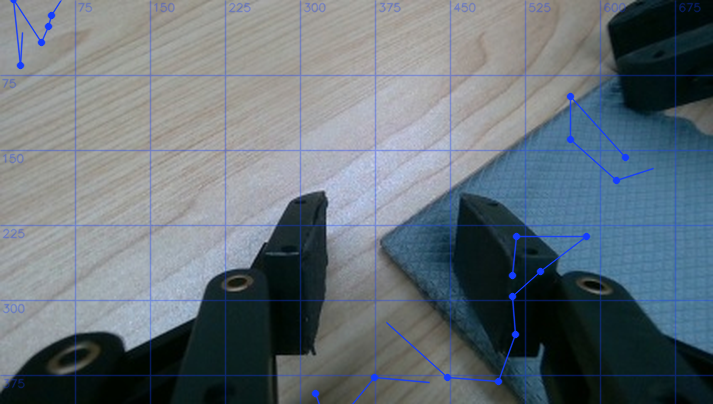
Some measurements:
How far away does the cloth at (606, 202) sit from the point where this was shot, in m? 0.122 meters
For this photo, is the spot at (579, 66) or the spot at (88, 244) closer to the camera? the spot at (88, 244)
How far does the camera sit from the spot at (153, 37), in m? 0.147 meters
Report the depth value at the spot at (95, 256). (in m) 0.107 meters
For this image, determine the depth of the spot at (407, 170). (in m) 0.126 meters
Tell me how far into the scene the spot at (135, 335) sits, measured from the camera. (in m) 0.098 meters
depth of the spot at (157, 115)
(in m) 0.131 meters
